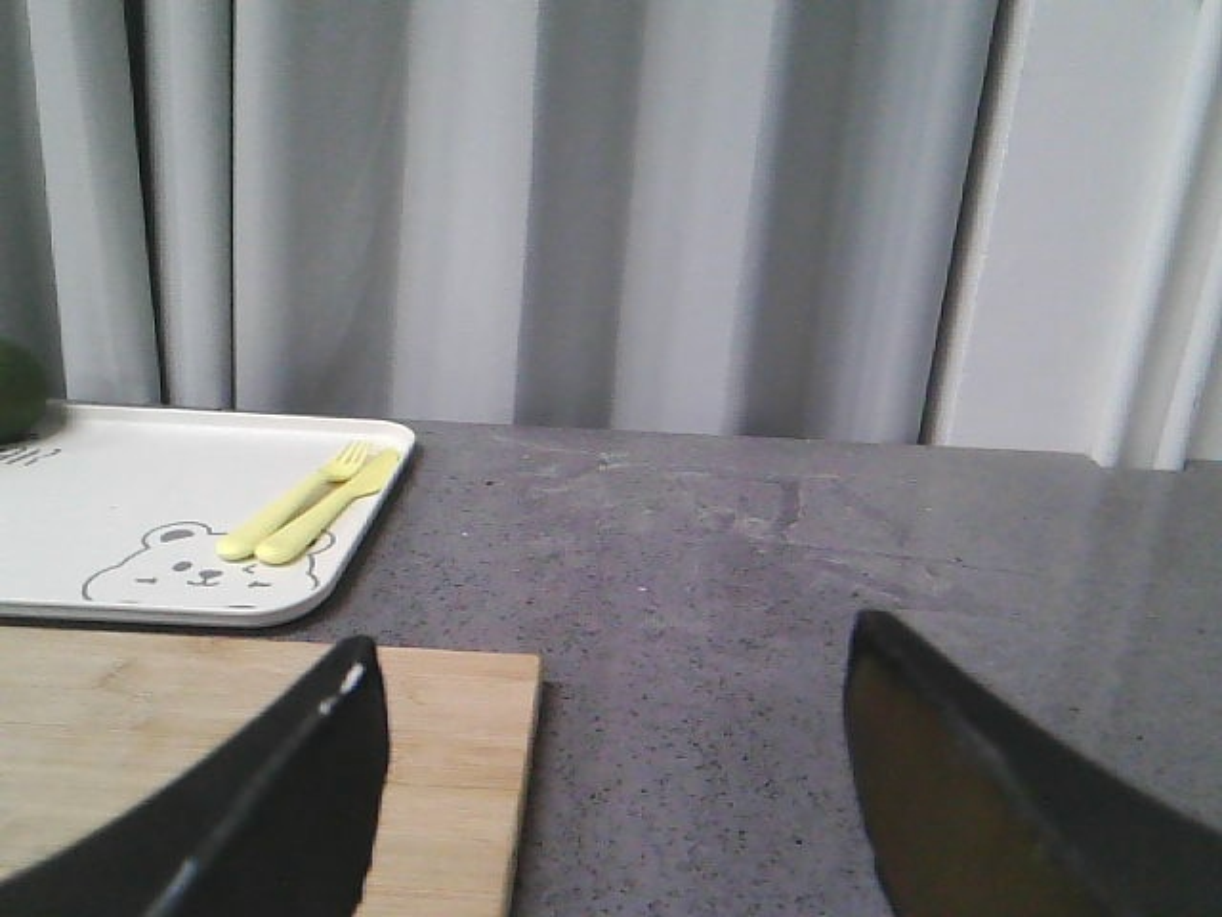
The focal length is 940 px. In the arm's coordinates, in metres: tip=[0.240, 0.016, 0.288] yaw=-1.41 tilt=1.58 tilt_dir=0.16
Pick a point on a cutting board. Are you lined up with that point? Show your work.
Cutting board: pixel (107, 715)
Spot straight below the gripper: below the picture
Gap right in the picture ≈ -0.194 m
Gap up in the picture ≈ 0.209 m
Picture right, in the arm's axes = (cos(yaw), sin(yaw)) = (cos(-1.41), sin(-1.41)) = (0.160, -0.987)
Picture up, in the arm's axes = (-sin(yaw), cos(yaw)) = (0.987, 0.160)
Move = gap right × picture right + gap up × picture up = -0.194 × (0.160, -0.987) + 0.209 × (0.987, 0.160) = (0.175, 0.225) m
Goal = tip + move = (0.240, 0.016) + (0.175, 0.225) = (0.415, 0.241) m
Length of the move = √(0.175² + 0.225²) = 0.285 m
Lined up (within 0.02 m)? 0.285 ≥ 0.02, so no
